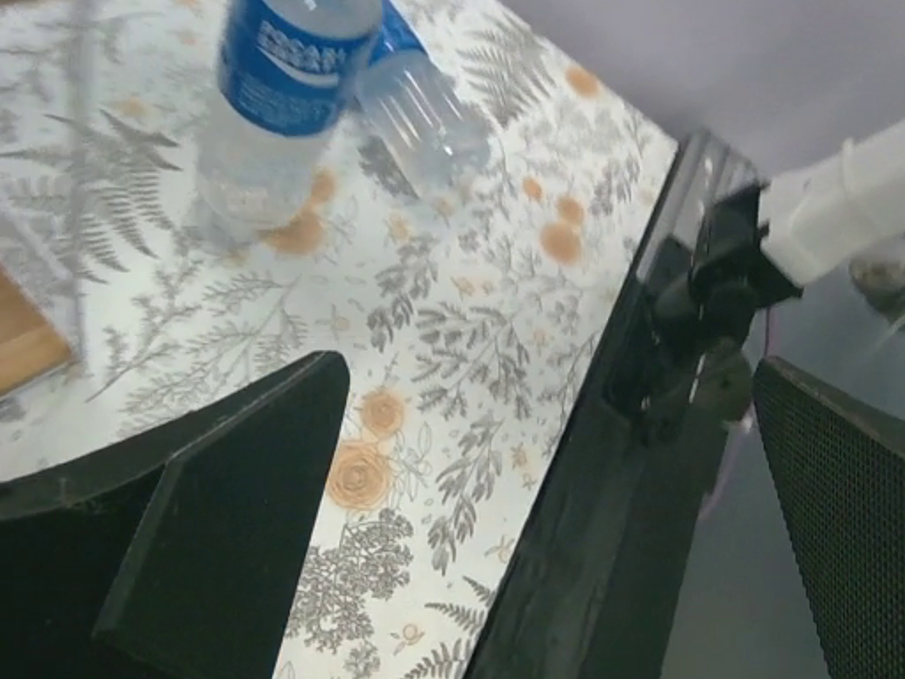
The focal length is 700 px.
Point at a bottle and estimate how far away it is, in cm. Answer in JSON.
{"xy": [296, 41], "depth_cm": 28.9}
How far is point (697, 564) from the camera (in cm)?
49.6
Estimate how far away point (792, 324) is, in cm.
69.7
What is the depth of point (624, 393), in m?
0.531
